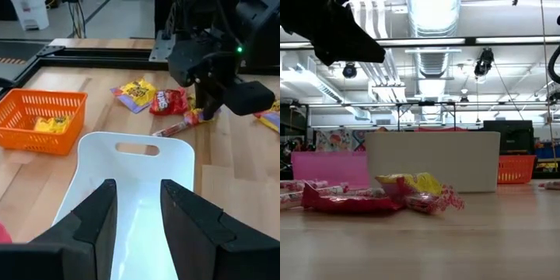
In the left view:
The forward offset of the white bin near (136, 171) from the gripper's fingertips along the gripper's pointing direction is 0.222 meters.
